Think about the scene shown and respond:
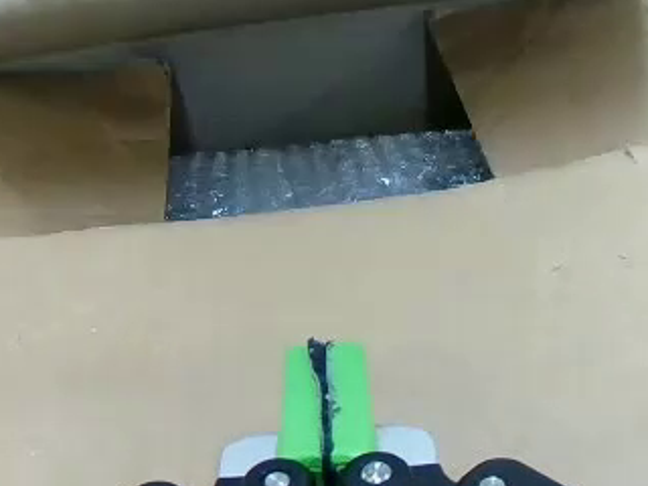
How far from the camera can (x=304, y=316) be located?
0.185 meters

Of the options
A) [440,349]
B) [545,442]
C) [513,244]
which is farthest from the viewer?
[513,244]

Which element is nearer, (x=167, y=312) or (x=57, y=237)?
(x=167, y=312)

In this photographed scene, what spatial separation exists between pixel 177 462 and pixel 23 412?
1.75 inches

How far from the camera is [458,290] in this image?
0.187 m

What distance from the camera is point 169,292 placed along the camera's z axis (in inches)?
7.58

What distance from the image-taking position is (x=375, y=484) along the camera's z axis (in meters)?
0.102

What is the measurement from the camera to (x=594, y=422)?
0.513 feet

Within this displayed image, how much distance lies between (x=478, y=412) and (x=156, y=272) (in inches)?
3.74

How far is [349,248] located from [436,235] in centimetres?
2.5

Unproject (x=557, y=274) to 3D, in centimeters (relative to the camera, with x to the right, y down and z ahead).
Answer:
(6.2, 0.9, 18.9)

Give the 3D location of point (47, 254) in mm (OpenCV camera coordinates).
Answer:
(-83, 4, 210)

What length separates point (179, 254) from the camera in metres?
0.206

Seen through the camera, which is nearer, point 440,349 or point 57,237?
point 440,349

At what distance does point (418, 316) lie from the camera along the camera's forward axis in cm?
18.2

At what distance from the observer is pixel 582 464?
149mm

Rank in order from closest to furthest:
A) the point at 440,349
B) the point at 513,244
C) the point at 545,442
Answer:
the point at 545,442 < the point at 440,349 < the point at 513,244

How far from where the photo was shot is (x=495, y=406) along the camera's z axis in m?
0.162

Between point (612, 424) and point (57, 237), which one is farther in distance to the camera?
point (57, 237)

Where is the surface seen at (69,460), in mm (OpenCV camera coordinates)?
(-57, 51, 157)

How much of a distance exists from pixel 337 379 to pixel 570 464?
59mm
